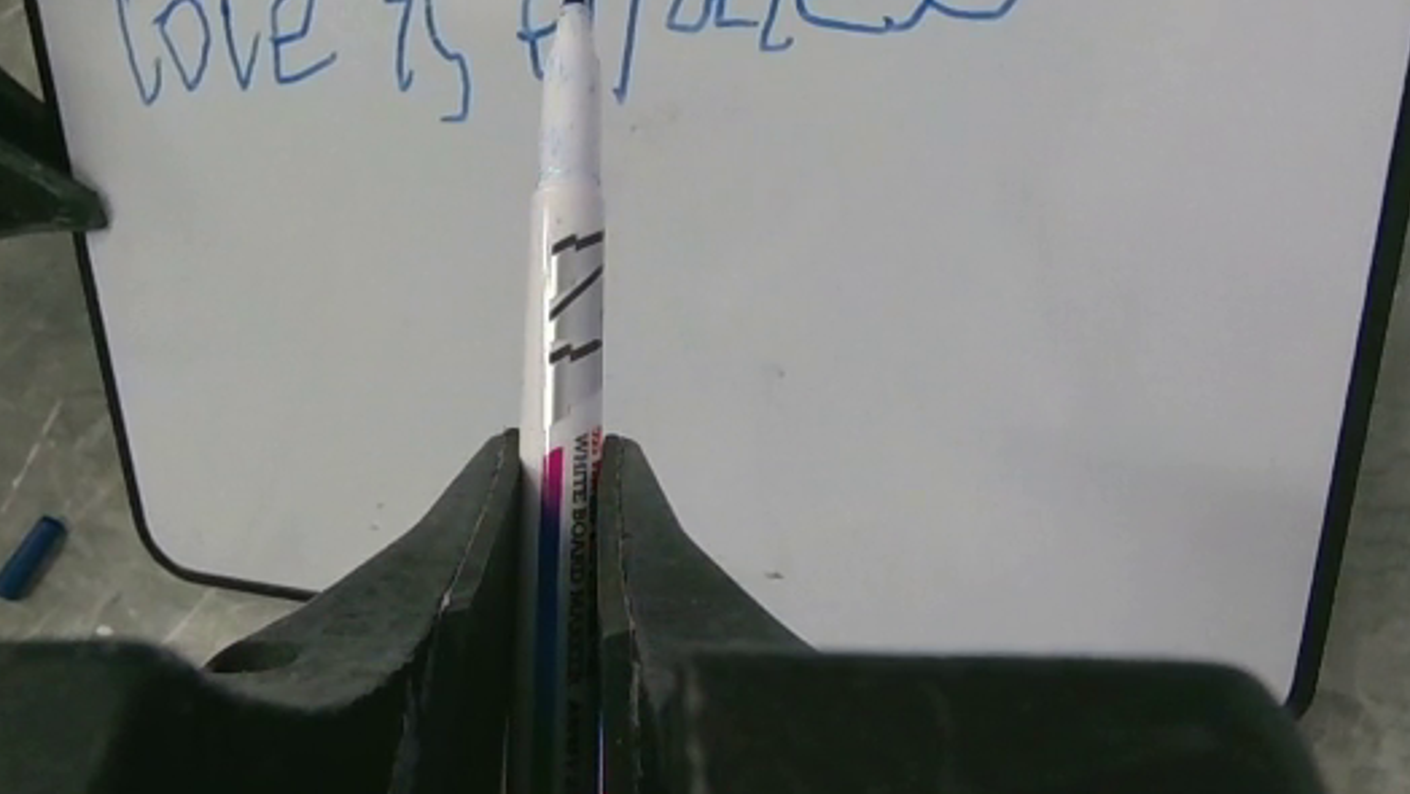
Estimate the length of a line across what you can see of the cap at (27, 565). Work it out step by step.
Physical span ~ 4.2 cm
Edges: (2, 599), (60, 521)
Apparent span = sqrt((60 - 2)**2 + (599 - 521)**2) = 97 px
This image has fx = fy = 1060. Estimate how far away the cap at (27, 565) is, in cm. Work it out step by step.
Depth = focal length * physical span / apparent span = 1060 * 4.2 / 97 = 45.9 cm
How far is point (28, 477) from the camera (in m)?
0.498
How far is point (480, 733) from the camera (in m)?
0.095
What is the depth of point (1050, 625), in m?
0.313
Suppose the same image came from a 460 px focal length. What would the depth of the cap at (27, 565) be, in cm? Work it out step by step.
Depth = focal length * physical span / apparent span = 460 * 4.2 / 97 = 19.9 cm
